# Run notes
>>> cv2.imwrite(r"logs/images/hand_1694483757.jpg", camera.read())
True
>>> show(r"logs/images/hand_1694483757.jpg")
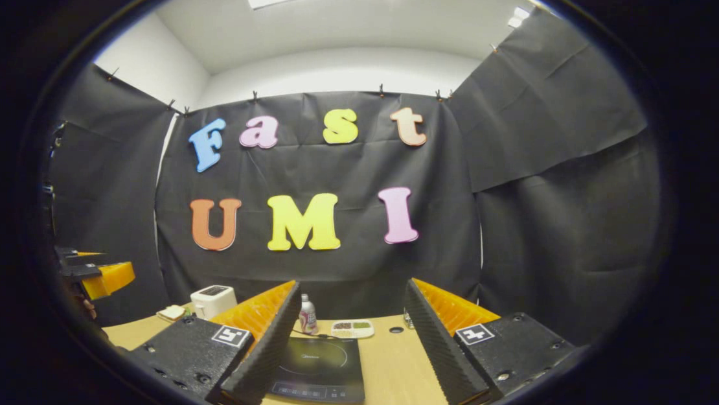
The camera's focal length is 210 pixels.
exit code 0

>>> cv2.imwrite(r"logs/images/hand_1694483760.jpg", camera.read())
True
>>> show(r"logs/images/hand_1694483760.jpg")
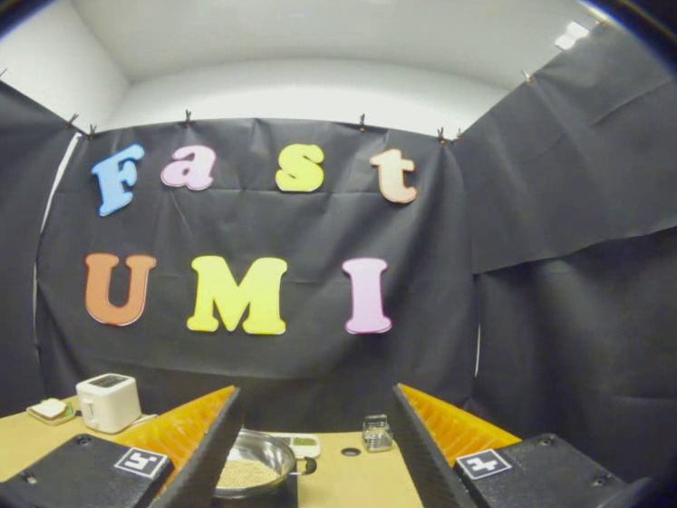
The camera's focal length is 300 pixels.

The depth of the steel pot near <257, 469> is 41.0 centimeters.
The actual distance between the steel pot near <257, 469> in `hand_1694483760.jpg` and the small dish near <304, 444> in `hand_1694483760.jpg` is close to 28.1 centimeters.
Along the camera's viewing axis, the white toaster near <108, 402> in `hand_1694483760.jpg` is 49.4 centimeters out.
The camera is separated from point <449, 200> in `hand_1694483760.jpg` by 121.8 centimeters.
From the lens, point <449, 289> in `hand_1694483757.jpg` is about 91.7 centimeters away.
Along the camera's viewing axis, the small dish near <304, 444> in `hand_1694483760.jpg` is 65.2 centimeters out.
